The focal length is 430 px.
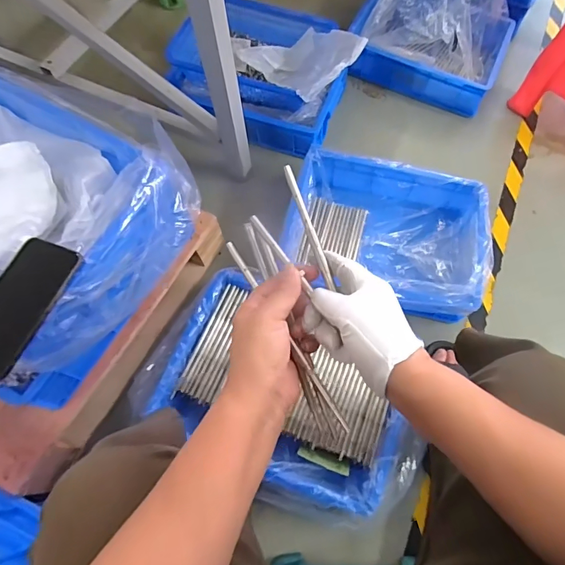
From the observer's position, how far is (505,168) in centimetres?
105.5

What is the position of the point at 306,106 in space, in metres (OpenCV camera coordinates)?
(0.062, -0.427, 1.006)

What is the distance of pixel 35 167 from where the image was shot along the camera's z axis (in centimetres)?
63.2

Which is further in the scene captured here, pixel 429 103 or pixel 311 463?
pixel 429 103

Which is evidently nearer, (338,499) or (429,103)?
(338,499)

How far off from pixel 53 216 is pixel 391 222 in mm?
696

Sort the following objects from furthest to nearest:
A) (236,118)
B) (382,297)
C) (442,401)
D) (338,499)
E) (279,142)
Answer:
(279,142)
(236,118)
(338,499)
(382,297)
(442,401)

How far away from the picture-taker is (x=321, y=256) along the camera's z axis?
39.9cm

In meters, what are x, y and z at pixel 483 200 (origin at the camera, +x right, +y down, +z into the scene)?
(0.439, -0.180, 0.872)

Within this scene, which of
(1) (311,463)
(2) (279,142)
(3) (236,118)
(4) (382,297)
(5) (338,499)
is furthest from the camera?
(2) (279,142)

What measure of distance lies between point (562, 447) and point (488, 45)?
127.1cm

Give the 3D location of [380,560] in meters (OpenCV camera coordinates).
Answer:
(0.166, 0.458, 0.717)

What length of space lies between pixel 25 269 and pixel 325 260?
374 millimetres

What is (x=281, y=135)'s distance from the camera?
3.450 ft

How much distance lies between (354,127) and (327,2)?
0.921 meters

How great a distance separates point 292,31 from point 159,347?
2.799ft

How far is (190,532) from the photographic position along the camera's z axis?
1.018ft

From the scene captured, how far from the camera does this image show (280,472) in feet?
2.297

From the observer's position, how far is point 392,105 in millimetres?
1141

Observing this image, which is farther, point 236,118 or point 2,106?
point 236,118

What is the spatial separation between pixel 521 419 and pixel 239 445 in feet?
0.707

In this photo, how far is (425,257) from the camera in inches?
35.93

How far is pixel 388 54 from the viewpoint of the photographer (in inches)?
44.21
